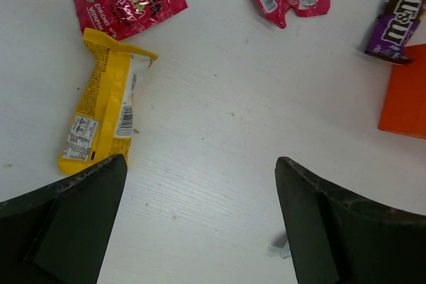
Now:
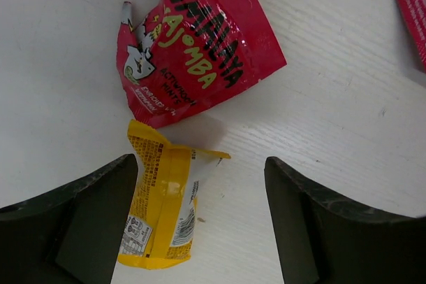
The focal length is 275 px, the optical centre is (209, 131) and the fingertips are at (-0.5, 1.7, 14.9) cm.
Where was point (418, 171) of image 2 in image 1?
[274, 81]
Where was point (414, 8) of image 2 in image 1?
out of view
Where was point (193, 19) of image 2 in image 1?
out of view
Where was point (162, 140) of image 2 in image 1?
[109, 43]
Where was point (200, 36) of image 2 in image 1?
out of view
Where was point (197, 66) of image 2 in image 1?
out of view
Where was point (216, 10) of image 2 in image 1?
out of view
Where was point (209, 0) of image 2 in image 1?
out of view
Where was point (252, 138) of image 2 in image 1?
[170, 57]
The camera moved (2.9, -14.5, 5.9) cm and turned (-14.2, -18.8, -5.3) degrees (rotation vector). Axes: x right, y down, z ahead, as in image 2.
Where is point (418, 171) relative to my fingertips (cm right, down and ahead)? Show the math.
Same point in image 1: (274, 81)
Lens distortion: small
Corrected for the turn = (274, 81) rotated by (14.2, 18.8, 5.3) degrees = (403, 3)
Parallax in y = 3 - 171 = -168 px
Pixels from centre = 3 - 131 = -128 px
Depth = (focal length * move down - pixels from centre * move ahead) / parallax = (275 * (-14.5) - (-128) * 5.9) / (-168) = (-3987.5 - (-755.2)) / (-168) = -3232.3 / (-168) = 19.2 cm
Right of the camera ~ 14.8 cm
Down from the camera ~ 2.8 cm
From the fingertips = (right, down, depth) - fingertips = (14.8, 2.8, 19.2) - (-0.5, 1.7, 14.9) = (15.3, 1.1, 4.3) cm
Would closing now pinch that exact spot? no
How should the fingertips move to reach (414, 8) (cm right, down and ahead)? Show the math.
Same point in image 1: out of view, so can't triangulate
Depth by eye ~ 14.8 cm
Right of the camera ~ 11.2 cm
Down from the camera ~ -6.7 cm
From the fingertips = (right, down, depth) - fingertips = (11.2, -6.7, 14.8) - (-0.5, 1.7, 14.9) = (11.7, -8.4, -0.1) cm
Would closing now pinch that exact spot? no
